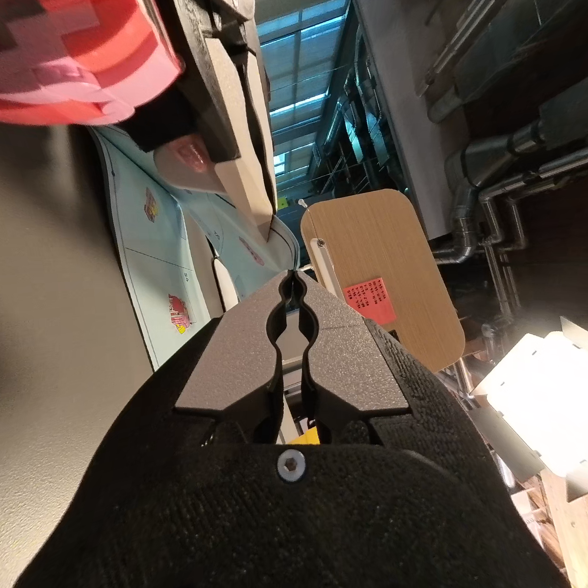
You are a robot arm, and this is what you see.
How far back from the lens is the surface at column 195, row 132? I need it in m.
0.110 m, roughly.

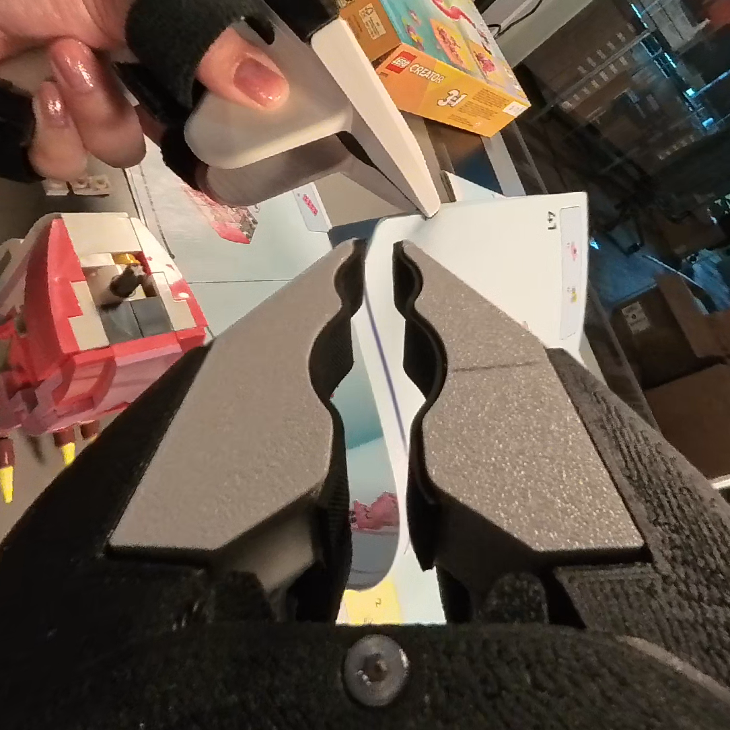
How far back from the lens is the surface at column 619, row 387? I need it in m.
2.521 m, roughly.

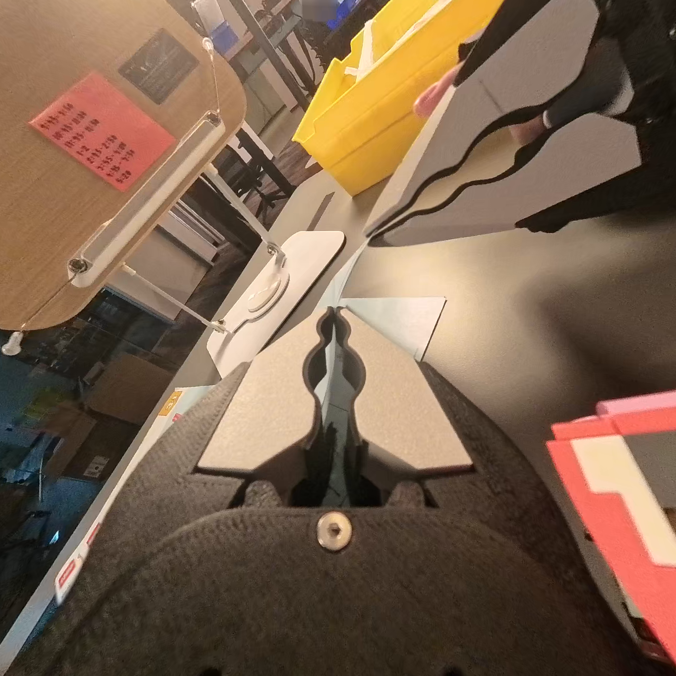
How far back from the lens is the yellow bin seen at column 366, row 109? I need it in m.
0.289 m, roughly.

